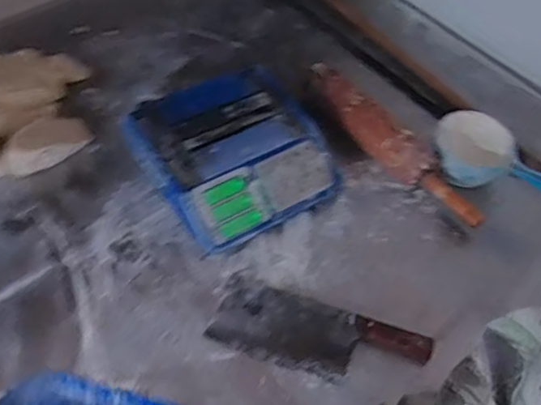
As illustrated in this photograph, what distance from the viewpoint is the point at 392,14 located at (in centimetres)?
118.4

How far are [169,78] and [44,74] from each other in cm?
22.1

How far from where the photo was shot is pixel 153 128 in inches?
36.54

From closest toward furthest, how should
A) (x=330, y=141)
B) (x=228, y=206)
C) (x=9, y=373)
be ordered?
(x=9, y=373) → (x=228, y=206) → (x=330, y=141)

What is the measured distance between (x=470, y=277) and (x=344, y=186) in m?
0.248

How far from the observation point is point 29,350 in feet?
2.614

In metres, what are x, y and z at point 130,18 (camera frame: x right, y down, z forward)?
(-0.273, -0.360, 1.157)

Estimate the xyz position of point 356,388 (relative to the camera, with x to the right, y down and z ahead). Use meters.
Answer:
(0.117, 0.253, 0.790)

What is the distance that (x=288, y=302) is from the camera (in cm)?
85.9

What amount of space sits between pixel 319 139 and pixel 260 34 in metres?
0.343

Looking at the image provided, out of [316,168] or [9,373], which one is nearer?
[9,373]

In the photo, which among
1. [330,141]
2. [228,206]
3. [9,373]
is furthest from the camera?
[330,141]

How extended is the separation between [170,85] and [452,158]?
1.758 feet

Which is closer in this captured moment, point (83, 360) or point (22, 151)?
point (83, 360)

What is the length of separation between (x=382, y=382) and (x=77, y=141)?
0.616m

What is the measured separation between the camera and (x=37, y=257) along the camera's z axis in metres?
0.872

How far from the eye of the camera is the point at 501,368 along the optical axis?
0.477m

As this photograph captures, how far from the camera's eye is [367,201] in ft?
3.171

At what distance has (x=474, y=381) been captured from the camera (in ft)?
1.634

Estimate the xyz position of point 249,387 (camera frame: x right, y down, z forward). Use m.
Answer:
(-0.029, 0.253, 0.801)

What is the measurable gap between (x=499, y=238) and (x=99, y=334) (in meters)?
0.646

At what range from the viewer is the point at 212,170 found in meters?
0.883

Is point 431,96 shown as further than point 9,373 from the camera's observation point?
Yes
